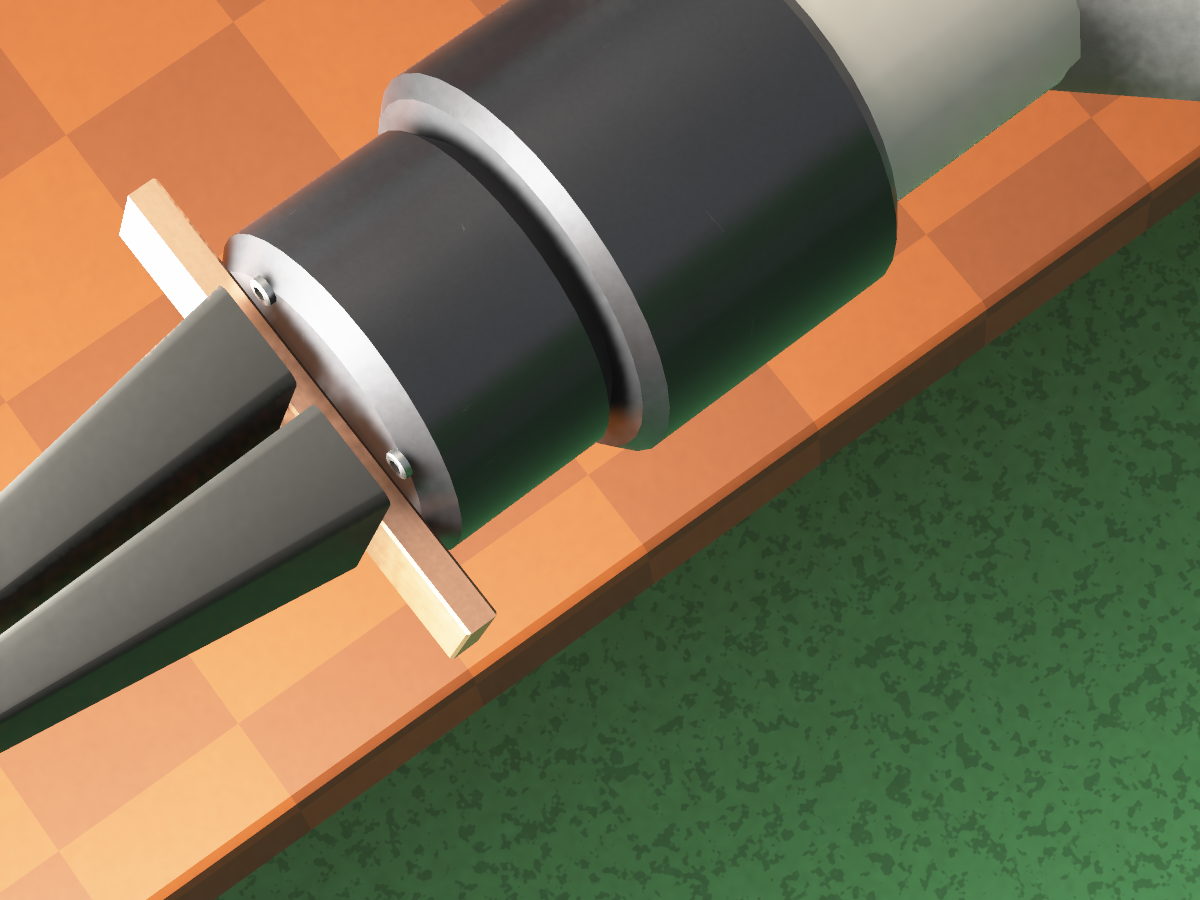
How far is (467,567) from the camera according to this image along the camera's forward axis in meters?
0.93

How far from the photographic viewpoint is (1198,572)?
1.60 meters

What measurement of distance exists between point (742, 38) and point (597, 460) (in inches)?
14.60

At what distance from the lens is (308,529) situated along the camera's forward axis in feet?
1.81

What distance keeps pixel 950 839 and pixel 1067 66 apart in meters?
0.98

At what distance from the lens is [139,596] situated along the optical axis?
54.8 cm

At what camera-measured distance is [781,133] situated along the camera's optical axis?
57.0cm

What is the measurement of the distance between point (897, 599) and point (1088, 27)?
100.5cm

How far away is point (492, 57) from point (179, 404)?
0.243 ft

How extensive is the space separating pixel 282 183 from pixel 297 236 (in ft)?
1.34

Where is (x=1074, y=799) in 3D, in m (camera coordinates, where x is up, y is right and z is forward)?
(-0.149, 0.203, 1.567)

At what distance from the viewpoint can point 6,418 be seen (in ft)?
3.12

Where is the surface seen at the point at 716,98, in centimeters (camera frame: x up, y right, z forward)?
(5.4, 1.8, 56.7)

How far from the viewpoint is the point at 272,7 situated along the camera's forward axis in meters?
0.99

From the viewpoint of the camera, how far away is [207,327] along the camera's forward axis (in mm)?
557

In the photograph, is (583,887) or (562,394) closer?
(562,394)

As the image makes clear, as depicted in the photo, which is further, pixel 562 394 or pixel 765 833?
pixel 765 833

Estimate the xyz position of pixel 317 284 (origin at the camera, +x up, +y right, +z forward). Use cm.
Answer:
(2.5, -4.3, 55.5)

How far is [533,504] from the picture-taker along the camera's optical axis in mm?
932

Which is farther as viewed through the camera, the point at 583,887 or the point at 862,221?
the point at 583,887
